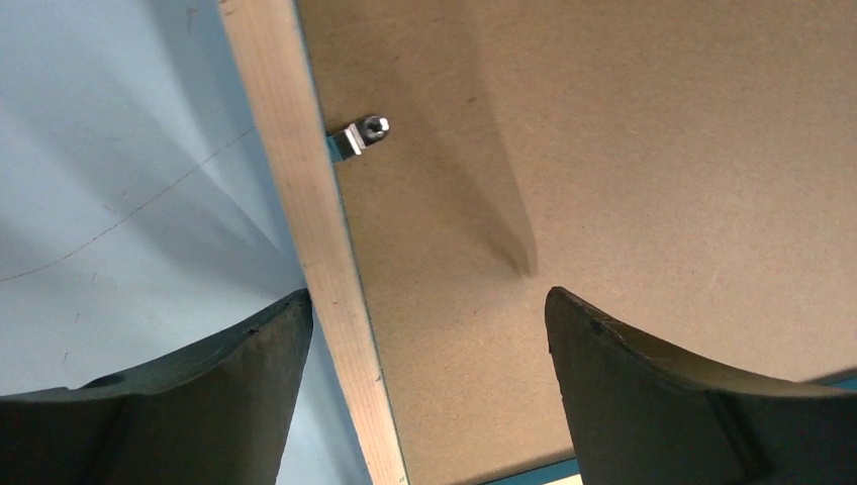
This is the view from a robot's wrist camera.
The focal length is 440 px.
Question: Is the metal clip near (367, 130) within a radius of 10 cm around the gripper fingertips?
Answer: yes

